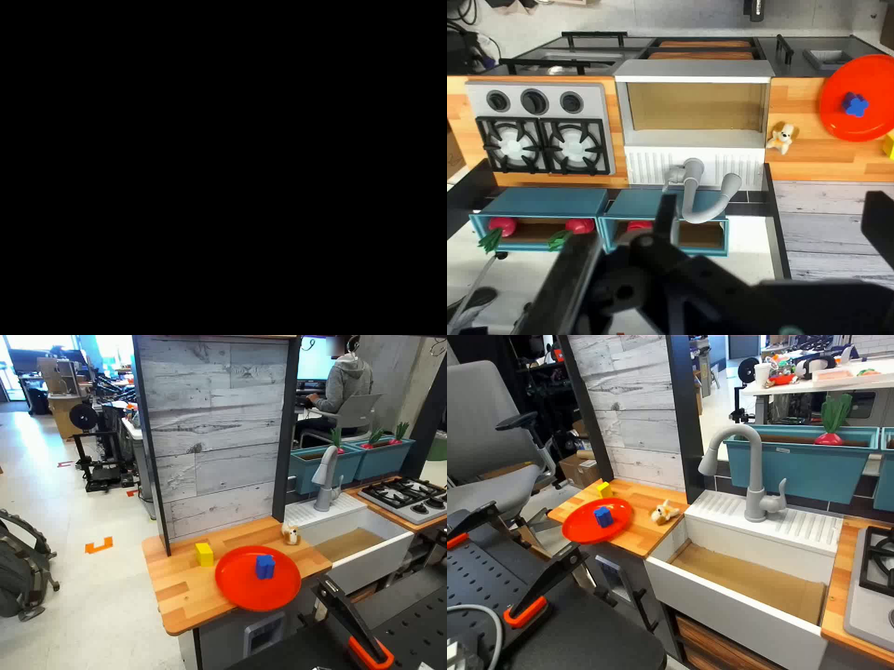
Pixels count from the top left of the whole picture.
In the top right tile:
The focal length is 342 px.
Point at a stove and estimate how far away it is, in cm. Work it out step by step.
Position in the image: (539, 129)
Endpoints: (476, 125), (610, 129)
Apparent span = √((610 - 476)² + (129 - 125)²) = 134 px
Actual span ≈ 30.4 cm
Distance from the camera = focal length · actual span / apparent span = 342 · 30.4 / 134 = 77.6 cm
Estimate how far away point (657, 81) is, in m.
0.756
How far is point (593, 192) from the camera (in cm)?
80.8
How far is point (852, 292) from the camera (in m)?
0.092
